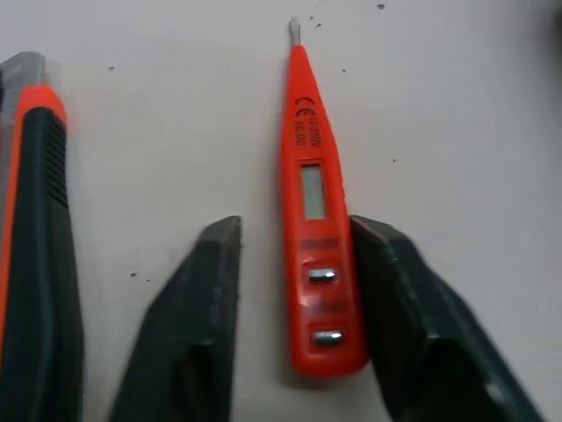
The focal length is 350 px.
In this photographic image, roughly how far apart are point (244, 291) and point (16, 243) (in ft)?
0.205

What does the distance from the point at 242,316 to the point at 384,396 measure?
0.129 feet

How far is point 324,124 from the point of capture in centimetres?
10.5

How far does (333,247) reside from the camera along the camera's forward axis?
88mm

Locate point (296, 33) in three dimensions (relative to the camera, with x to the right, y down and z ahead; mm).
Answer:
(6, -69, 134)

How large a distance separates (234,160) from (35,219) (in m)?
0.059

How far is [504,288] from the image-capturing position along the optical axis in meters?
0.094

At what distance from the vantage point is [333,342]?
3.16 inches

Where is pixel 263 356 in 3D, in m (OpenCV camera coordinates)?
(-0.005, 0.037, 0.087)

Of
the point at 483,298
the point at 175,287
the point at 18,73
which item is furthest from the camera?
the point at 18,73

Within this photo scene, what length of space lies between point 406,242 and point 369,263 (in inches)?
0.40

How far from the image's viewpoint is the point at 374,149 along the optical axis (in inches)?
4.40

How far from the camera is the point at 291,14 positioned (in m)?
0.140

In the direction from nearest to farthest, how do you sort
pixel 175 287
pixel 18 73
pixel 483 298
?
1. pixel 175 287
2. pixel 483 298
3. pixel 18 73

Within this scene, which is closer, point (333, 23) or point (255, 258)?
point (255, 258)

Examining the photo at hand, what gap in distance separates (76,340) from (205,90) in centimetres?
9.0

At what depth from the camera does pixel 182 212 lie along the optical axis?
107mm

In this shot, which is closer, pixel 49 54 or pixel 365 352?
pixel 365 352

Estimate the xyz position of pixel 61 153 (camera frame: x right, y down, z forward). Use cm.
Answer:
(-7.2, -1.9, 11.2)

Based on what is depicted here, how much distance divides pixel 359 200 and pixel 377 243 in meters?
0.030

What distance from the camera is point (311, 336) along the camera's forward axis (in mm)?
81

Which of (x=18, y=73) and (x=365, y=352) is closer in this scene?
(x=365, y=352)

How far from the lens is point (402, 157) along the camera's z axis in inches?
4.34
